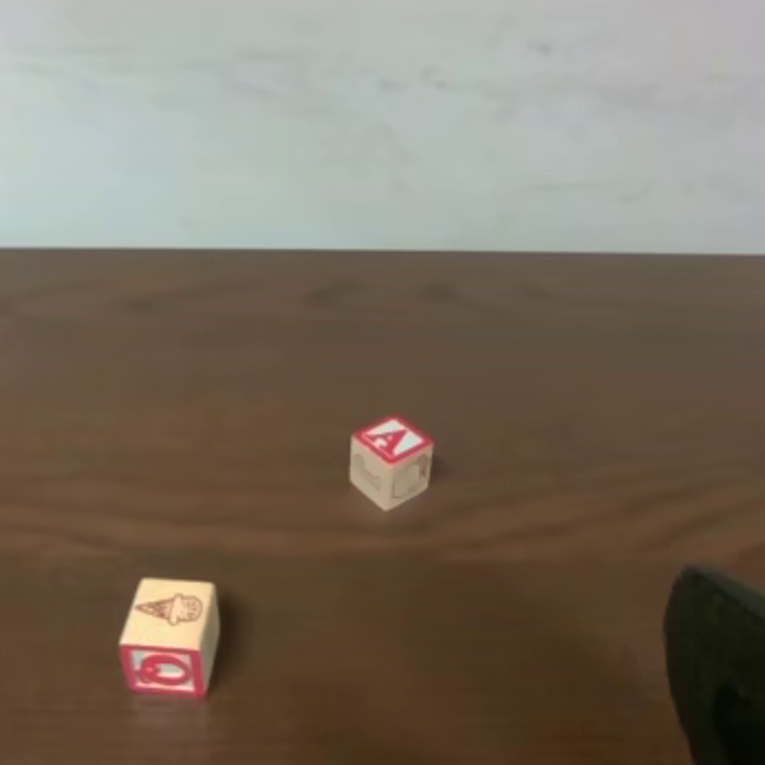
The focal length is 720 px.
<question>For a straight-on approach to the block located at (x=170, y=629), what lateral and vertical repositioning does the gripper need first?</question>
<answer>Left by 51 millimetres and down by 123 millimetres.</answer>
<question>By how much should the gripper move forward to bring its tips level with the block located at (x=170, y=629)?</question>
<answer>123 millimetres.</answer>
